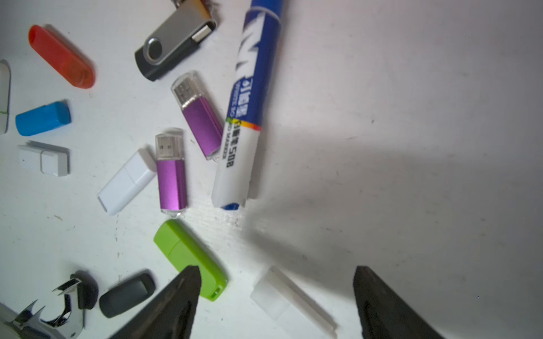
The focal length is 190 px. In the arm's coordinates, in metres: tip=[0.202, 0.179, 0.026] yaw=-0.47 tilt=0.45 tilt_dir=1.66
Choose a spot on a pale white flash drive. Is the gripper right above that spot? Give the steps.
Pale white flash drive: pixel (290, 299)
Spot straight below the gripper: (281, 254)
Gap right in the picture ~ 0.007 m
Gap up in the picture ~ -0.025 m
Picture right, in the arm's axes = (cos(yaw), sin(yaw)) = (cos(-0.47), sin(-0.47)) = (0.892, -0.453)
Picture up, in the arm's axes = (-sin(yaw), cos(yaw)) = (0.453, 0.892)
Move = gap right * picture right + gap up * picture up = 0.007 * (0.892, -0.453) + (-0.025) * (0.453, 0.892) = (-0.005, -0.025) m
New position = tip + move = (0.202, 0.179) + (-0.005, -0.025) = (0.197, 0.154) m
Length of the move = sqrt((-0.005)**2 + (-0.025)**2) = 0.025 m
Lined up (within 0.02 m)? 0.025 >= 0.02, so no
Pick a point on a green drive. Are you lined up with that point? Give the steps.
Green drive: pixel (187, 252)
Spot straight below the gripper: (281, 254)
Gap right in the picture ~ -0.060 m
Gap up in the picture ~ -0.004 m
Picture right, in the arm's axes = (cos(yaw), sin(yaw)) = (cos(-0.47), sin(-0.47)) = (0.892, -0.453)
Picture up, in the arm's axes = (-sin(yaw), cos(yaw)) = (0.453, 0.892)
Move = gap right * picture right + gap up * picture up = -0.060 * (0.892, -0.453) + (-0.004) * (0.453, 0.892) = (-0.055, 0.024) m
New position = tip + move = (0.202, 0.179) + (-0.055, 0.024) = (0.147, 0.203) m
Length of the move = sqrt((-0.055)**2 + 0.024**2) = 0.060 m
Lined up (within 0.02 m)? 0.060 >= 0.02, so no
